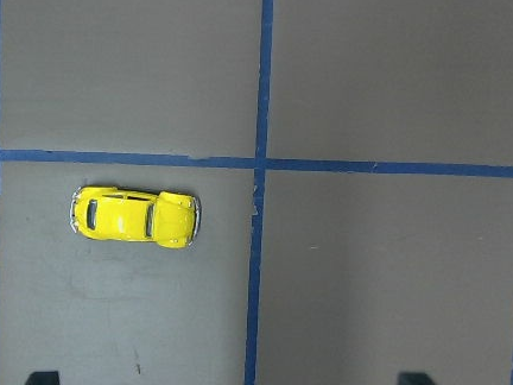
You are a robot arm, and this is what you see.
longest side of the car at <138, 218> = 112 millimetres
the car at <138, 218> width across = 43 millimetres
the car at <138, 218> distance from lens = 464 millimetres
